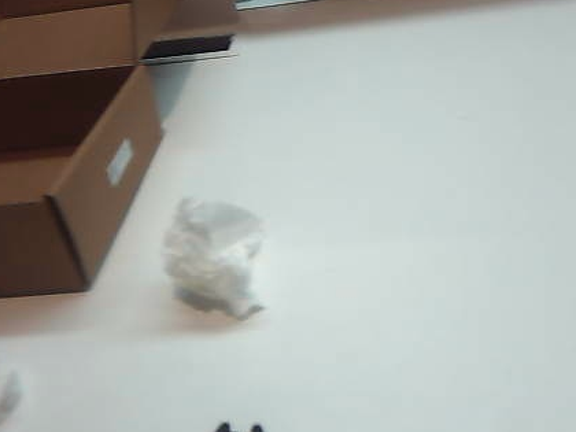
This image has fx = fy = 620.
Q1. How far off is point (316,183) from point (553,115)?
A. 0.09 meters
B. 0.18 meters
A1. B.

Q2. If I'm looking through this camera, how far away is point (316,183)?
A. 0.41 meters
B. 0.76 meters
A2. A.

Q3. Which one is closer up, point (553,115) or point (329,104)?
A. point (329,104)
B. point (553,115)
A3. B.

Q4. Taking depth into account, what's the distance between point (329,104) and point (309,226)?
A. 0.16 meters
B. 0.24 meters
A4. A.

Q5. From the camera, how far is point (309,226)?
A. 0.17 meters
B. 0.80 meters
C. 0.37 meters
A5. C.

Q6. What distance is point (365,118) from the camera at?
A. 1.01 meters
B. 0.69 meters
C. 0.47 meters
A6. C.

